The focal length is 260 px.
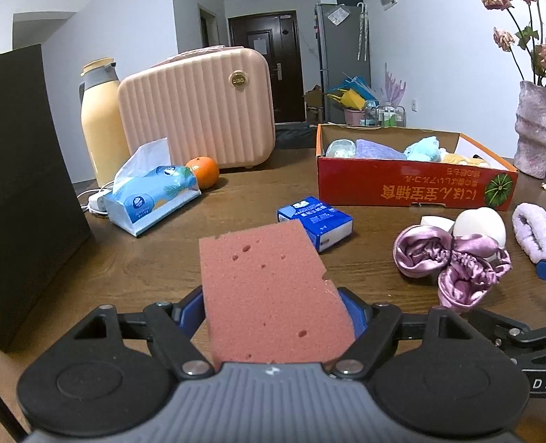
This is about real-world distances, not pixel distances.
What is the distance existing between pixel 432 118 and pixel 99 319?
1.791 m

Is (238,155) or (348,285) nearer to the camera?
(348,285)

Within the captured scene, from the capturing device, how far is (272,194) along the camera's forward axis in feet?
1.333

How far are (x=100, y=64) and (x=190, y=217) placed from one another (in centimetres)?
44.5

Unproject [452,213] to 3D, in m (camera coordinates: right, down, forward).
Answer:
(0.257, -0.013, 0.312)

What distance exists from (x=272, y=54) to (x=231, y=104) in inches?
174.31

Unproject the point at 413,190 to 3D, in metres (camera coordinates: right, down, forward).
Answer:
(0.191, -0.043, 0.321)

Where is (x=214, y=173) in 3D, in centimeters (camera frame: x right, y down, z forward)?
(-10.2, -8.3, 44.5)

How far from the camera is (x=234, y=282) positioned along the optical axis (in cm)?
13.3

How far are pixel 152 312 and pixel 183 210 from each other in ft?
1.064

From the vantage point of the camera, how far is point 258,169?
506 millimetres

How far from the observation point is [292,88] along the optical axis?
425.4 cm

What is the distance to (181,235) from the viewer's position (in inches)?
13.09

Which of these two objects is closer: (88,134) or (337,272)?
(337,272)

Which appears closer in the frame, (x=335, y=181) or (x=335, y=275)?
(x=335, y=275)

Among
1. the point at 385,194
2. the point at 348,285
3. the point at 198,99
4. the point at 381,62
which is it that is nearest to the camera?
the point at 348,285

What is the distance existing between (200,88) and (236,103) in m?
0.072

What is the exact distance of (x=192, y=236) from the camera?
32.8cm

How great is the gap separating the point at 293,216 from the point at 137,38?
2.957 meters

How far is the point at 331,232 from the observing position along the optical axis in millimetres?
268

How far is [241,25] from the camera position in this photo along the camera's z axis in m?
3.642

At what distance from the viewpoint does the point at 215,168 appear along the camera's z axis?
44.7 cm

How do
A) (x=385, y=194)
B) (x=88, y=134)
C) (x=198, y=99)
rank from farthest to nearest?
(x=88, y=134)
(x=198, y=99)
(x=385, y=194)
